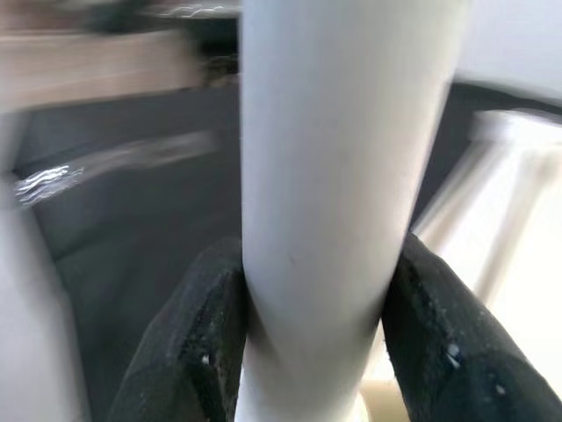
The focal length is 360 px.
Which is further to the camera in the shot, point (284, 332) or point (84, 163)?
point (84, 163)

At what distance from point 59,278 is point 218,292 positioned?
0.227 meters

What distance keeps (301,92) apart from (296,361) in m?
0.056

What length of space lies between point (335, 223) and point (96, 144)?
1.307 ft

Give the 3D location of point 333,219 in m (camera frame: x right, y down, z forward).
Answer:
(0.009, 0.002, 0.060)

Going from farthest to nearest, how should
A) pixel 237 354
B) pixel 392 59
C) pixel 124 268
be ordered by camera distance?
pixel 124 268 → pixel 237 354 → pixel 392 59

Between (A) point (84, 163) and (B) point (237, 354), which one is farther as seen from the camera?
(A) point (84, 163)

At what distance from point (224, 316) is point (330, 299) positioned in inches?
0.80

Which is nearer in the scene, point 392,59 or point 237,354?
point 392,59

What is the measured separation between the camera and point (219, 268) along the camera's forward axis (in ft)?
0.245

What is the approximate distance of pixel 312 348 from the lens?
75 millimetres

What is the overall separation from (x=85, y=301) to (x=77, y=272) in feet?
0.092

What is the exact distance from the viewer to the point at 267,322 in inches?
2.93

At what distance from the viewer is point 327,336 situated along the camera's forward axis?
0.073 m

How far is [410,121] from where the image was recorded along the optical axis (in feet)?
0.189

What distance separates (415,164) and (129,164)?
34.8cm

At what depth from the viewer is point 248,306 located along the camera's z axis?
77mm

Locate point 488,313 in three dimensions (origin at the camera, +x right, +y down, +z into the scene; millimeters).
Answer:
(37, 19, 63)

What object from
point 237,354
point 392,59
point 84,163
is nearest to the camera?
point 392,59

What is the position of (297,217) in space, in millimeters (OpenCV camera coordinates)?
(3, 2, 61)

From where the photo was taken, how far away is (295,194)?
6.0cm

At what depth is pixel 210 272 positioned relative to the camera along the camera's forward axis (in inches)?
2.89

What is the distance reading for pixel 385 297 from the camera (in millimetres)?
77
